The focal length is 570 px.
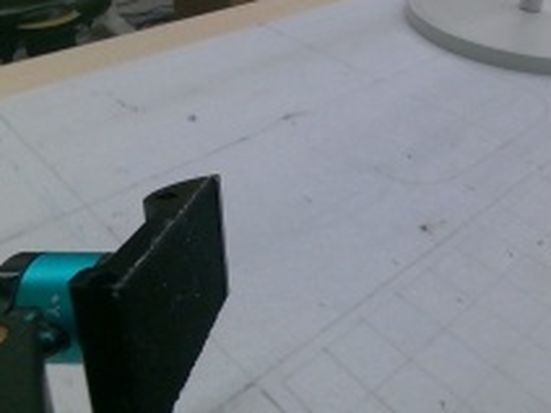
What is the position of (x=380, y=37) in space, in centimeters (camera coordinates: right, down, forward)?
(8.2, -13.0, 42.4)

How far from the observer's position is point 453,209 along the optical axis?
261 mm

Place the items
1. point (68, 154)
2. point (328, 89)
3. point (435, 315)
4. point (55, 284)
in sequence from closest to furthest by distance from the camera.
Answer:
point (55, 284), point (435, 315), point (68, 154), point (328, 89)

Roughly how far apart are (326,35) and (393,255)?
242 millimetres

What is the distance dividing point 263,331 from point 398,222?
0.276 ft

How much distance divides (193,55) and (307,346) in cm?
25.9

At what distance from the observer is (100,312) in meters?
0.074

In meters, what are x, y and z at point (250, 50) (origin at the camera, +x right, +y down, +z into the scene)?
(-0.016, -0.111, 0.406)

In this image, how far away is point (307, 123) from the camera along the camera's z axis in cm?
32.6

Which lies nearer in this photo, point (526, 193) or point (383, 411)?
point (383, 411)

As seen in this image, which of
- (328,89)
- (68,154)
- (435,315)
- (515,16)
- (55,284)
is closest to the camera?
(55,284)

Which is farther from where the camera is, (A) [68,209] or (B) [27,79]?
(B) [27,79]

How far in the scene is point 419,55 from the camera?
1.305 feet

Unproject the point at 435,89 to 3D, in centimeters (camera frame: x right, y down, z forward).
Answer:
(10.5, -7.7, 35.7)

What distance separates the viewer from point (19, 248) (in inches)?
10.01

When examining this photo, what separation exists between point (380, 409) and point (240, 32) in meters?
0.325

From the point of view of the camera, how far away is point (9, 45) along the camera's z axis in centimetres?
107.9

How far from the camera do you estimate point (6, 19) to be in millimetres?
1033

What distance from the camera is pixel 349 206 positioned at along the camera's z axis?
0.877 feet

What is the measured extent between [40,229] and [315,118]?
0.507 feet

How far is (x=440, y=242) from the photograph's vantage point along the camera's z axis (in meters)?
0.244

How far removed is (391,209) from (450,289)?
55mm

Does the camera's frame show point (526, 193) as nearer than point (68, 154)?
Yes
